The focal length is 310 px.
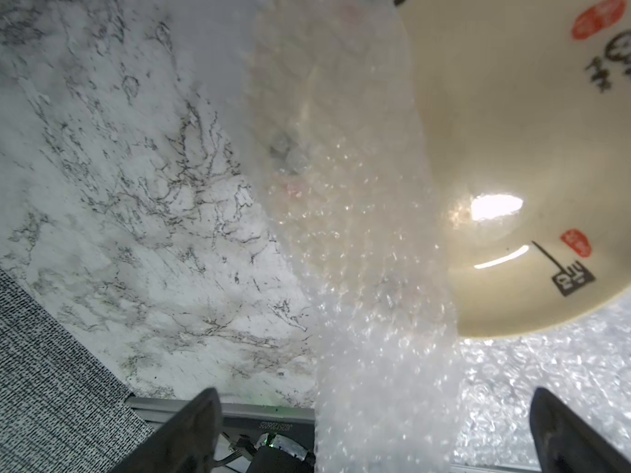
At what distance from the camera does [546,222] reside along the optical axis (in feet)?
0.35

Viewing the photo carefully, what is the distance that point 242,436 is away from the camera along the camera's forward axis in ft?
1.12

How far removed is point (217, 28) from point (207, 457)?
0.469 feet

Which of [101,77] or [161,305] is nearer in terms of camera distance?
[101,77]

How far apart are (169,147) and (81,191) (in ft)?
0.34

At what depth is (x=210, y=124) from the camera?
159 millimetres

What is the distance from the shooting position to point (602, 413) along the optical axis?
0.14 m

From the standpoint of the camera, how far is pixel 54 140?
0.734ft

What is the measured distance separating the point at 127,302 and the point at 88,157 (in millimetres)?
145

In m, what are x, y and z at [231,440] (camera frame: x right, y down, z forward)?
(-0.093, 0.222, 0.387)

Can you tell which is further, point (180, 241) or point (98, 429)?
point (98, 429)

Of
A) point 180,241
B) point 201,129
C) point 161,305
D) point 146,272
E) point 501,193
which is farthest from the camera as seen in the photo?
point 161,305

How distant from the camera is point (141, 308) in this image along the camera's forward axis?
0.31 m

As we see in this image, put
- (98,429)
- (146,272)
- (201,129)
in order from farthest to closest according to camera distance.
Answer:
(98,429) → (146,272) → (201,129)

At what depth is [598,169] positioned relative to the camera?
90mm

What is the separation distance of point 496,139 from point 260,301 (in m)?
0.17

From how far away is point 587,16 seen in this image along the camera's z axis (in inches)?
2.91

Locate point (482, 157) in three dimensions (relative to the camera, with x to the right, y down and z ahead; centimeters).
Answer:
(6.3, -2.8, 10.6)

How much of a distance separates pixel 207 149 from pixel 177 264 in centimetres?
10.4

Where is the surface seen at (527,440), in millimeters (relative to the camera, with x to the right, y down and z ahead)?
(135, 122, 179)

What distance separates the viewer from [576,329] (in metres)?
0.12

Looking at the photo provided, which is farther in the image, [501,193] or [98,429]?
[98,429]

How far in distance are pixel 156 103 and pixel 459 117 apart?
0.15 meters
